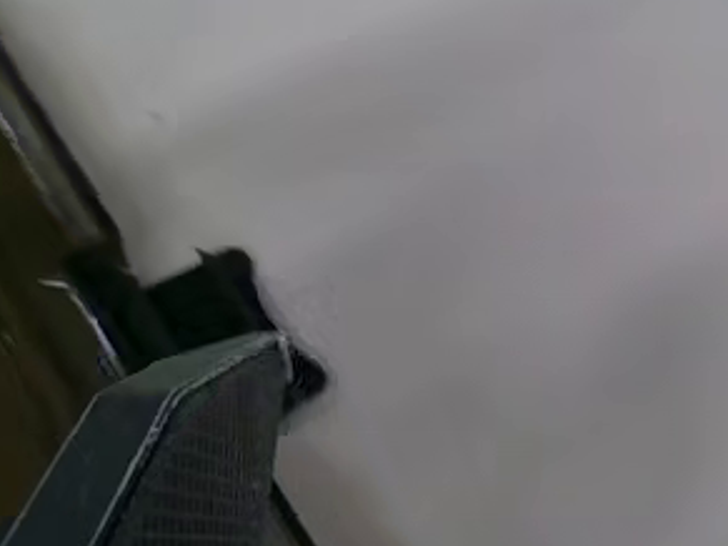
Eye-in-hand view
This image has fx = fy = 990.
In this picture, how far from the camera is the spot at (369, 514)?
[a] 17.5 cm
[b] 4.4 cm
[c] 8.8 cm
-> a
How much is the distance from the spot at (218, 401) to the spot at (479, 111)?
[a] 6.8 cm
[b] 3.1 cm
[c] 14.8 cm
-> c
how far away is the spot at (218, 401) from the camera in this shot
[a] 21.3 cm
[b] 13.4 cm
[c] 8.5 cm
-> c
From where this photo was taken, how far away is the spot at (91, 294)?
[a] 19.0 cm
[b] 33.8 cm
-> a
